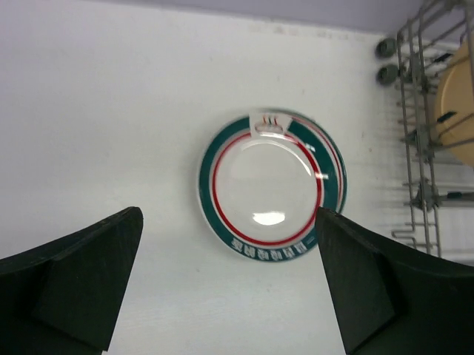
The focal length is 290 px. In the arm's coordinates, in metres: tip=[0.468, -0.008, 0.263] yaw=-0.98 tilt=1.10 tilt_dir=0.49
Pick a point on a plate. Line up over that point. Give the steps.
Plate: at (272, 168)
Where the gripper would land: (200, 231)
Gap right in the image ≈ 0.098 m
Gap up in the image ≈ 0.089 m
Image right, in the arm's axes = (cos(yaw), sin(yaw)) = (cos(-0.98), sin(-0.98)) = (0.557, -0.830)
Image up, in the arm's axes = (-sin(yaw), cos(yaw)) = (0.830, 0.557)
Move = gap right × image right + gap up × image up = 0.098 × (0.557, -0.830) + 0.089 × (0.830, 0.557) = (0.128, -0.032) m
New position = tip + move = (0.468, -0.008) + (0.128, -0.032) = (0.596, -0.040) m
Distance to move = √(0.128² + (-0.032)²) = 0.132 m
Lined up before the move (within 0.02 m)? 0.132 ≥ 0.02, so no
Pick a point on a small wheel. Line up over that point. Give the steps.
Small wheel: at (387, 74)
Where the gripper would land: (200, 231)
Gap right in the image ≈ 0.297 m
Gap up in the image ≈ 0.254 m
Image right, in the arm's axes = (cos(yaw), sin(yaw)) = (cos(-0.98), sin(-0.98)) = (0.557, -0.830)
Image up, in the arm's axes = (-sin(yaw), cos(yaw)) = (0.830, 0.557)
Move = gap right × image right + gap up × image up = 0.297 × (0.557, -0.830) + 0.254 × (0.830, 0.557) = (0.376, -0.105) m
New position = tip + move = (0.468, -0.008) + (0.376, -0.105) = (0.844, -0.113) m
Distance to move = √(0.376² + (-0.105)²) = 0.390 m
Lined up before the move (within 0.02 m)? 0.390 ≥ 0.02, so no
